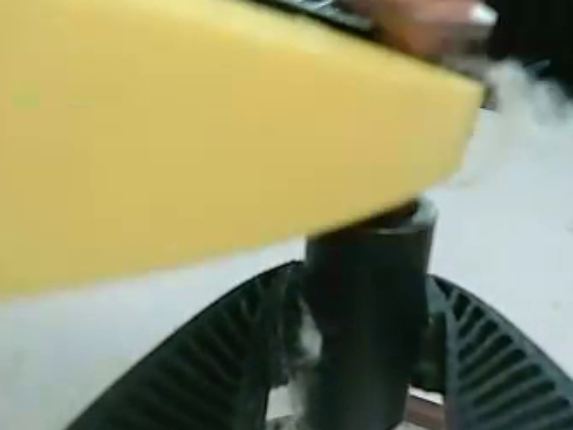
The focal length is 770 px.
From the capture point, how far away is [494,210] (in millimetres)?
391

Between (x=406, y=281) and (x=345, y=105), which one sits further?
(x=406, y=281)

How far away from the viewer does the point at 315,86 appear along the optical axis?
72 millimetres

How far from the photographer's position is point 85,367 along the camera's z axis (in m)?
0.312

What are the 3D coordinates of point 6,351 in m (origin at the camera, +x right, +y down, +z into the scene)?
(-0.107, 0.052, 0.321)

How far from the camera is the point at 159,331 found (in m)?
0.326

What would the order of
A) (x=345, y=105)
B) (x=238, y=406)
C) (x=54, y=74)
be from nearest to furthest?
(x=54, y=74) → (x=345, y=105) → (x=238, y=406)

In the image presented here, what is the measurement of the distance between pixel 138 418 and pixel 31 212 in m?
0.047

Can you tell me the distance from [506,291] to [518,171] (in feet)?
0.363

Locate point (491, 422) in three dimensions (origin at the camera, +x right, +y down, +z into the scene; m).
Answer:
(0.025, 0.025, 0.094)

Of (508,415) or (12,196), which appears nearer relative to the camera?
(12,196)

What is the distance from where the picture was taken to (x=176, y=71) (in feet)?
0.200

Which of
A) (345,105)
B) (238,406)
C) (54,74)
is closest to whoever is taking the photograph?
(54,74)

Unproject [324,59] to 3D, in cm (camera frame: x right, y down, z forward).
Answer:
(0.3, -1.4, 7.1)

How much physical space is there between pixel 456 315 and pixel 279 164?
0.061 meters

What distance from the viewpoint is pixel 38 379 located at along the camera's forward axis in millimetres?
308

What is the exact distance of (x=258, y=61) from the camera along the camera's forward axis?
66 mm

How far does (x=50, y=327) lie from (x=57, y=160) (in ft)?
0.948

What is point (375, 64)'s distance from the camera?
0.078 meters

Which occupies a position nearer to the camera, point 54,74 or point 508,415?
point 54,74

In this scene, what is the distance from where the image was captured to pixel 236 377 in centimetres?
10.6

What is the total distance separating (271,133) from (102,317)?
0.280 metres
